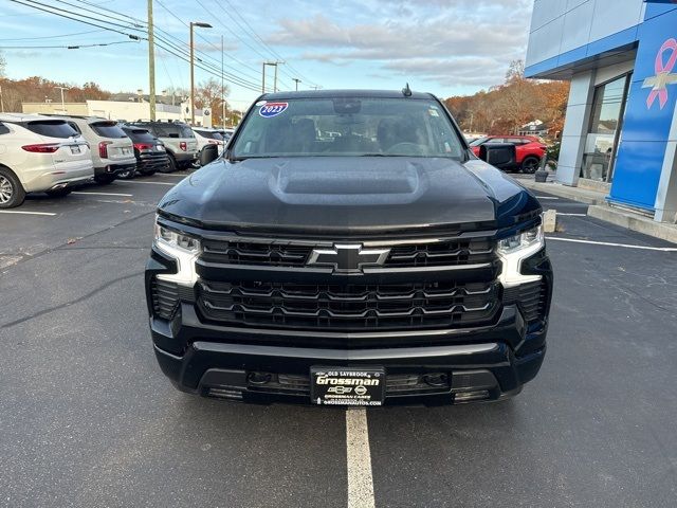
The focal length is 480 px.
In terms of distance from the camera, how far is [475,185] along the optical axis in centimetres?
244

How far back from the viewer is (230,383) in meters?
2.26

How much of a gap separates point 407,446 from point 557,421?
3.18 ft

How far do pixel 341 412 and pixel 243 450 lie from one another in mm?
625

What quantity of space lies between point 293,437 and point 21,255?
5331 mm

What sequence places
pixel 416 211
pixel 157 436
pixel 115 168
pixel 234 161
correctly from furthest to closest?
1. pixel 115 168
2. pixel 234 161
3. pixel 157 436
4. pixel 416 211

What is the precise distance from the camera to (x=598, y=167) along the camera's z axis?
1444cm

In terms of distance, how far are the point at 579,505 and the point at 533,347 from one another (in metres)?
0.74

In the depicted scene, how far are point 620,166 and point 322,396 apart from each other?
33.1 feet

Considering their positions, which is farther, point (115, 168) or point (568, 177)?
point (568, 177)

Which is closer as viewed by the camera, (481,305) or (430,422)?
(481,305)

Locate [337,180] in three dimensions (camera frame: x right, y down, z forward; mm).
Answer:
(-3, -379, 2451)

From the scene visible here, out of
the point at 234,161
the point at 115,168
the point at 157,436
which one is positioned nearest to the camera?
the point at 157,436

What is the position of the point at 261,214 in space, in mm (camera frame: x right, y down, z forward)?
(-346, -179, 2148)

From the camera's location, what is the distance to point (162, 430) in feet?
8.93

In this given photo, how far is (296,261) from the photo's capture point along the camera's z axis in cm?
214

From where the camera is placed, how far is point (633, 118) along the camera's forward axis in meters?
9.69

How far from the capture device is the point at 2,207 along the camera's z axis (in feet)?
30.3

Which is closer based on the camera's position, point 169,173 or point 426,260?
point 426,260

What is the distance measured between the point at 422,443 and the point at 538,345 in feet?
2.76

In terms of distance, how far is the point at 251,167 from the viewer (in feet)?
9.38

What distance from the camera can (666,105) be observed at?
866 centimetres

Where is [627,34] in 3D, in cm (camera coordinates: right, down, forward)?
(662, -502, 1088)
